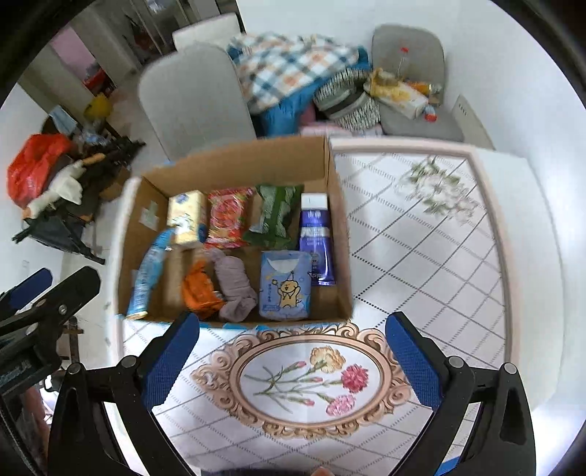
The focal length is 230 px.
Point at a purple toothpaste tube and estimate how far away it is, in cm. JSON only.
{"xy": [314, 227], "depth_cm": 33.1}
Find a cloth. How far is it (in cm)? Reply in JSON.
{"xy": [273, 65], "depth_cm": 62.9}
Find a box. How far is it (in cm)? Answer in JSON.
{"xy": [284, 161], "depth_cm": 33.4}
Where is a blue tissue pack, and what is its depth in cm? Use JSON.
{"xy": [285, 271], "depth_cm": 30.8}
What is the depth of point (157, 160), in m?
1.452
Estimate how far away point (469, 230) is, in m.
0.324
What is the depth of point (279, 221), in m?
0.315
